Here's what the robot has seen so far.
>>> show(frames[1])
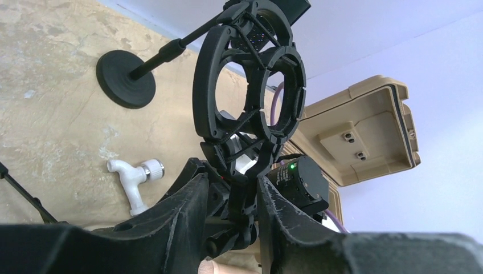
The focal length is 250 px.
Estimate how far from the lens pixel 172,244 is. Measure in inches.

2.6 in

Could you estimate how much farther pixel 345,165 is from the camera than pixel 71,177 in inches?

15.4 in

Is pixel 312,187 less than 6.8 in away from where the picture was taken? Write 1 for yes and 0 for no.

0

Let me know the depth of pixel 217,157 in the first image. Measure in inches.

5.2 in

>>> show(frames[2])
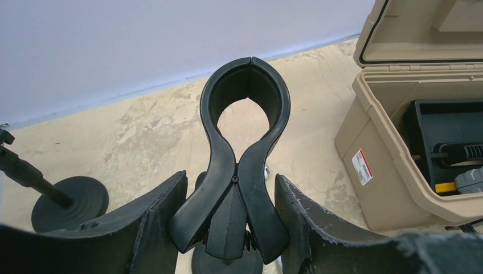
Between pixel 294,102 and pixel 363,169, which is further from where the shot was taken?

pixel 294,102

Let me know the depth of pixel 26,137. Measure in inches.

18.9 in

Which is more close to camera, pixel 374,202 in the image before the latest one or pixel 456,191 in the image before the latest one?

pixel 456,191 in the image before the latest one

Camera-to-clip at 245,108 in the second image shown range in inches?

22.4 in

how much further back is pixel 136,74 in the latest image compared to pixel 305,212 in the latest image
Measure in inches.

18.8 in

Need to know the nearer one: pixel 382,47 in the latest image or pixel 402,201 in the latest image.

pixel 402,201 in the latest image

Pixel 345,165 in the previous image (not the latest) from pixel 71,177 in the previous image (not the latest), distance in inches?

26.4 in

